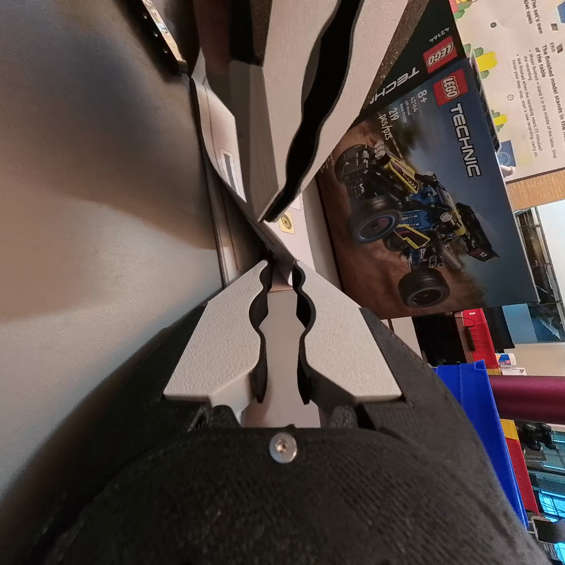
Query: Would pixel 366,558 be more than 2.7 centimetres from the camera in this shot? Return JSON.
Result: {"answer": true}
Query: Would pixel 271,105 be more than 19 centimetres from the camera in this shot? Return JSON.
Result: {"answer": false}
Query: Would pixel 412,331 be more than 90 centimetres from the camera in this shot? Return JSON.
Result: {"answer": false}
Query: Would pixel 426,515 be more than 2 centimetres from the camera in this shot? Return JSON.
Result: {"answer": true}
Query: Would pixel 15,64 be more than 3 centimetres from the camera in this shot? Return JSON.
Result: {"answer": true}
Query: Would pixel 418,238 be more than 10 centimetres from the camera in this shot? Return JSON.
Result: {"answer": true}
